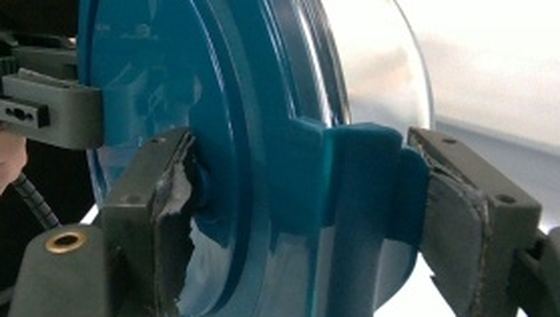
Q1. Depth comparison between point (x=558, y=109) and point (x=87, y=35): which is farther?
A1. point (x=558, y=109)

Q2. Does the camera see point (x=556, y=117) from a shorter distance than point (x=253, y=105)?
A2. nope

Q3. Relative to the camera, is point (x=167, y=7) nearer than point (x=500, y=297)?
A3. nope

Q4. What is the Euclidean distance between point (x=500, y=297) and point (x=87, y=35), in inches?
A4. 6.8

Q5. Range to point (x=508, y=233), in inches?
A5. 2.8

